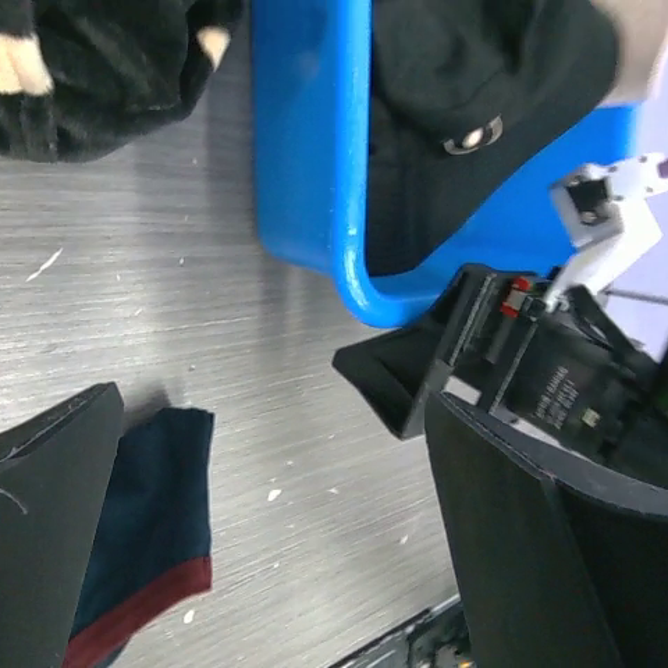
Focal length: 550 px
Operator: Quick one, camera's view: which side of the black hat near (482, 82) is farther from the gripper, left or right?
A: left
B: right
Robot: B
Operator: Suppose the black hat near (482, 82) were carried across to the other side of the gripper. Would the gripper then be to the right of it, as the camera sees it?
A: no
B: yes
Robot: B
